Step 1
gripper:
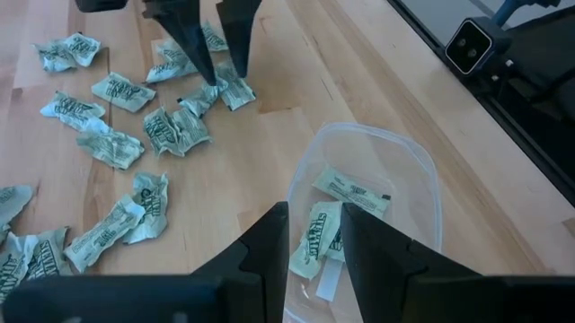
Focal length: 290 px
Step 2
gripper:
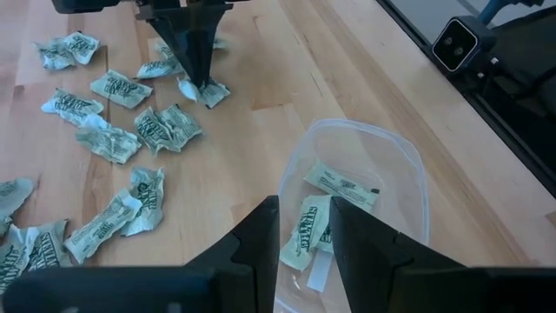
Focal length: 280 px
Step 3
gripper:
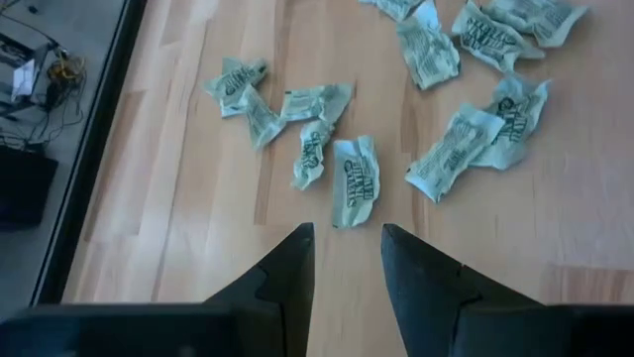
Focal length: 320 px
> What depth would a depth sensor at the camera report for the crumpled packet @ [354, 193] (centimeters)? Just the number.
20.3
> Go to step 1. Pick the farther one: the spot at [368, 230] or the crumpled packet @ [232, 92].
crumpled packet @ [232, 92]
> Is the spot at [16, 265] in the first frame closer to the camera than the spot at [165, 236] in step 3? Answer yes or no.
Yes.
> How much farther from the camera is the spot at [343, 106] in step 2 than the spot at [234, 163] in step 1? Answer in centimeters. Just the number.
4.2
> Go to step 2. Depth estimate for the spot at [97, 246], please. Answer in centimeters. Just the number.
19.8
